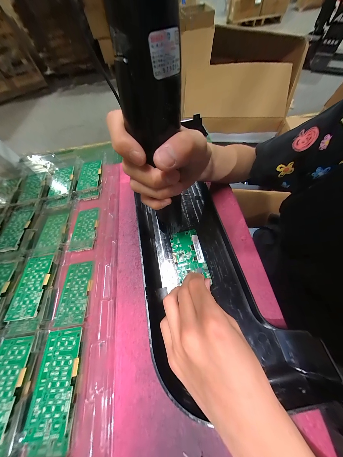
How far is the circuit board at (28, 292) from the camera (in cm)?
23.5
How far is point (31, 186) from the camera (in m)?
0.341
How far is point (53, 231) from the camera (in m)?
0.289
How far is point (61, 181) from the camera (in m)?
0.339
